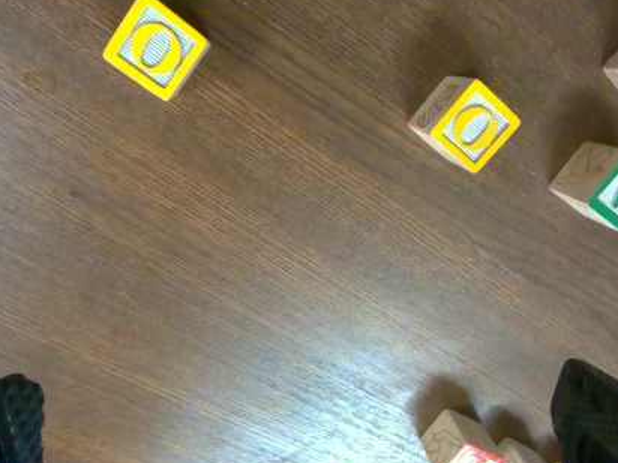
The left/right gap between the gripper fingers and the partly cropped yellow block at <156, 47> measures 1.9 inches left.
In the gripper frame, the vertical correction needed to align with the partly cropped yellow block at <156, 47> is 2.0 inches up.
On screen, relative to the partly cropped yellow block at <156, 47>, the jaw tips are lower.
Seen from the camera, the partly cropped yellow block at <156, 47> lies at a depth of 7.5 inches.
